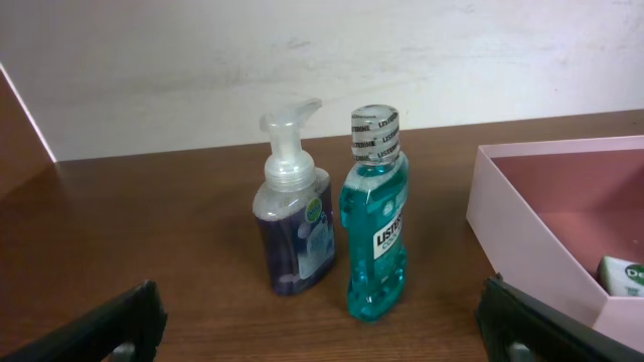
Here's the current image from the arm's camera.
(1) Estimate how far the spot at pixel (588, 57) lies from the spot at pixel (473, 67) in the physical scene.
Solution: 19.6 cm
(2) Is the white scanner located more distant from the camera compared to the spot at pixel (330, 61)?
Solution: There isn't a white scanner in this view.
(3) Okay, the spot at pixel (474, 249) versus the spot at pixel (145, 34): which one's closer to the camera?
Solution: The spot at pixel (474, 249) is closer to the camera.
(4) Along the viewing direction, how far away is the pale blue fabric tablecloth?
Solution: I'd need a view that shows the pale blue fabric tablecloth, and this one doesn't.
(5) Depth reading at the mouthwash bottle?
Solution: Its depth is about 21.7 cm.
